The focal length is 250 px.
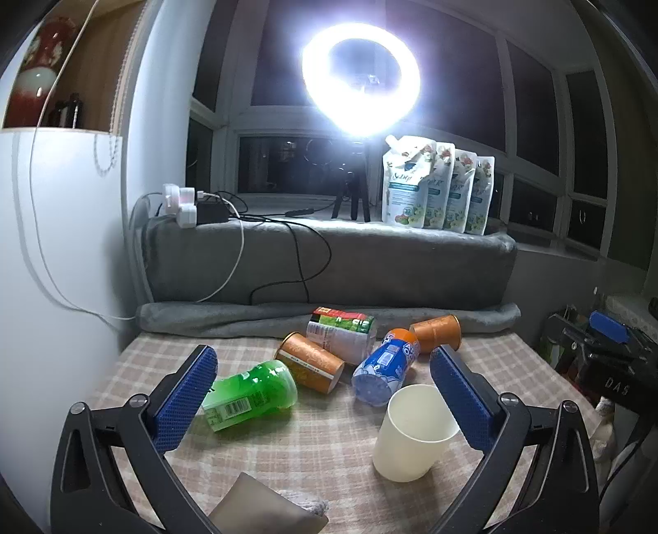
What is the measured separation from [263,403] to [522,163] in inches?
71.07

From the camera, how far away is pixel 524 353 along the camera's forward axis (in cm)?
39.4

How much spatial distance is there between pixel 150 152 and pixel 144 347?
439mm

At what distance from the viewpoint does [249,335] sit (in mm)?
442

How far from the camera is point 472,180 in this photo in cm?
53.0

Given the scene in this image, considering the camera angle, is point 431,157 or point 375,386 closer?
point 375,386

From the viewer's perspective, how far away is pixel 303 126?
1.027 metres

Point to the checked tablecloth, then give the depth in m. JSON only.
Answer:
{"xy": [321, 464], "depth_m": 0.221}

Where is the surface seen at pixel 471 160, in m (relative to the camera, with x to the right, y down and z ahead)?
(0.383, -0.293, 0.530)

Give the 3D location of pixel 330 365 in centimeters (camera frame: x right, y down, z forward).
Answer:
(0.8, 12.1, 31.9)

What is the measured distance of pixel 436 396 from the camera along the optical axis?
0.717ft

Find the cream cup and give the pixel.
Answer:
(413, 436)

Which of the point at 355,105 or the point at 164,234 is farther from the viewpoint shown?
the point at 355,105

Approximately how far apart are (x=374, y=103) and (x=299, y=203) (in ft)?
2.420

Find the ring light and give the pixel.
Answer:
(361, 78)

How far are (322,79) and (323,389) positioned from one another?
0.568 m

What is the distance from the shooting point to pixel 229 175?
107.2cm

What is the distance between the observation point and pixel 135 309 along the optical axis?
44.9 cm

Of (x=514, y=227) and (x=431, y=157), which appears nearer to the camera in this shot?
(x=431, y=157)

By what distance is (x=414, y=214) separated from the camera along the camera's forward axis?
55.6 centimetres

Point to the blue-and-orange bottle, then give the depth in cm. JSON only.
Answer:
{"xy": [387, 366], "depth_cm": 30.3}
